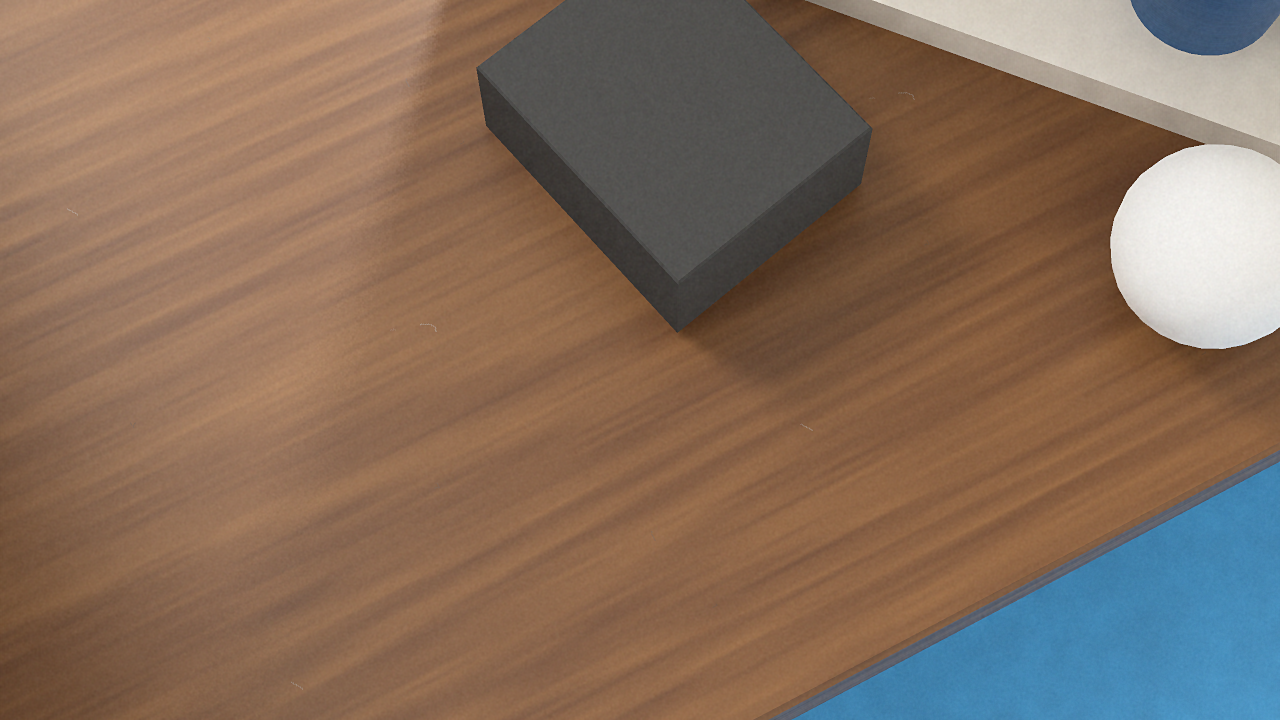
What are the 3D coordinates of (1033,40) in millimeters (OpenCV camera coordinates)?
(137, -111, 761)

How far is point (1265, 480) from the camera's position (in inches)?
53.42

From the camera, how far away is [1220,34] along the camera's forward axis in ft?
2.428

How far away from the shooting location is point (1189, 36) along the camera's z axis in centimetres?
74.7

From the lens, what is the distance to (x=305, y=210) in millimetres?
760

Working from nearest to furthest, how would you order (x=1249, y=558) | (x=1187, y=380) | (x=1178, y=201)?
1. (x=1178, y=201)
2. (x=1187, y=380)
3. (x=1249, y=558)

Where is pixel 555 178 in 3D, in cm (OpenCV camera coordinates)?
(-2.8, -6.1, 73.9)

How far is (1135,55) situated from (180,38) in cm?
33.6

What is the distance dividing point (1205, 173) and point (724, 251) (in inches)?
6.06

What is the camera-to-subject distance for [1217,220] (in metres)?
0.684

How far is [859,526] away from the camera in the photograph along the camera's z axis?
28.35 inches

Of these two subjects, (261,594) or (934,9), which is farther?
(934,9)

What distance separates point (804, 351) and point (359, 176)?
0.547 ft

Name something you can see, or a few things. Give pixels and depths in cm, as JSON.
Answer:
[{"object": "ball", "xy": [1202, 246], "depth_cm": 68.5}]

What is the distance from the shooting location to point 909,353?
2.428 feet

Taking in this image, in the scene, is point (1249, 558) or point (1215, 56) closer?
point (1215, 56)

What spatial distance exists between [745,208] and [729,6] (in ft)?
0.242

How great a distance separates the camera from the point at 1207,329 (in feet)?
2.293
